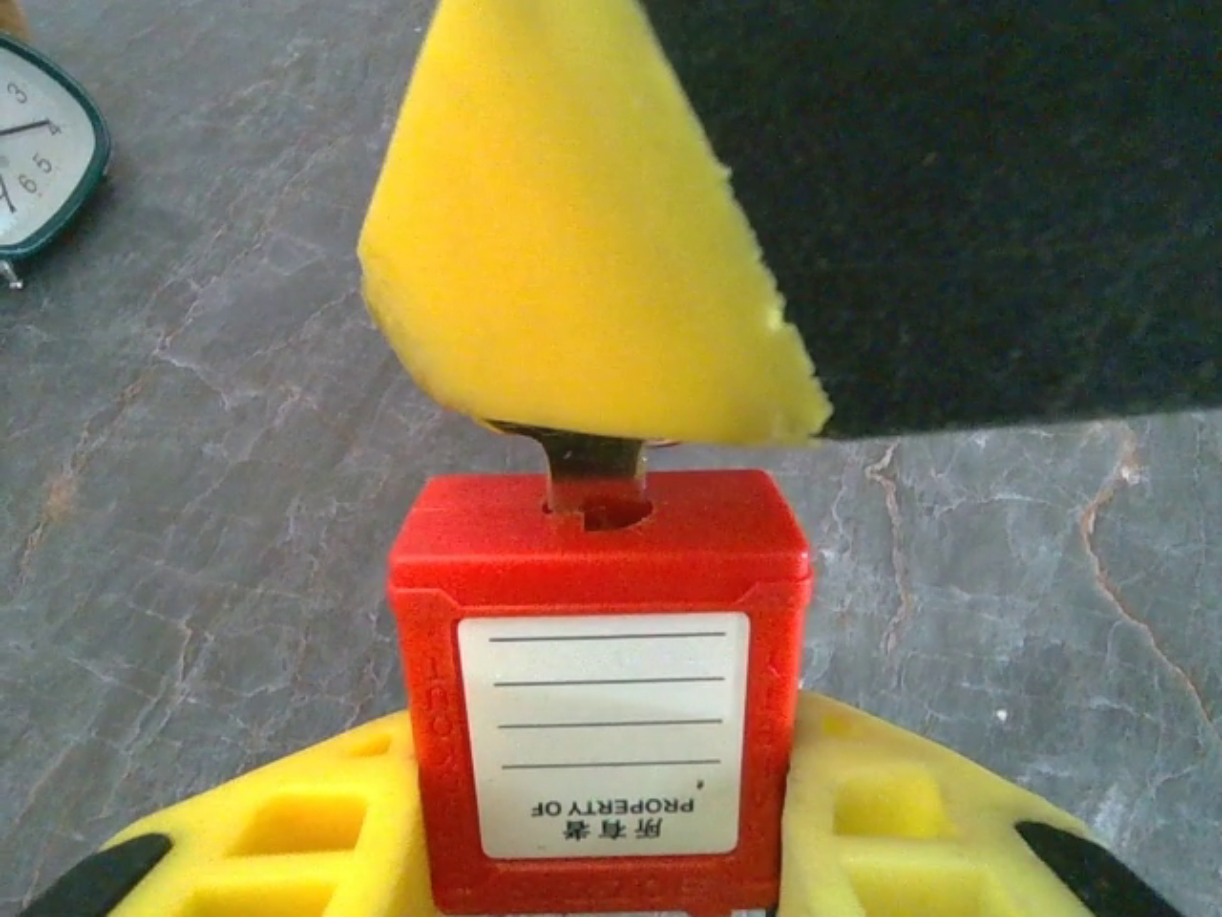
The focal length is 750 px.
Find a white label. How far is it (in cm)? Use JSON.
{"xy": [604, 717], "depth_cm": 7.0}
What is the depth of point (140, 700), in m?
0.22
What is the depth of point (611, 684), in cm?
6.9
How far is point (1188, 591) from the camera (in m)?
0.23
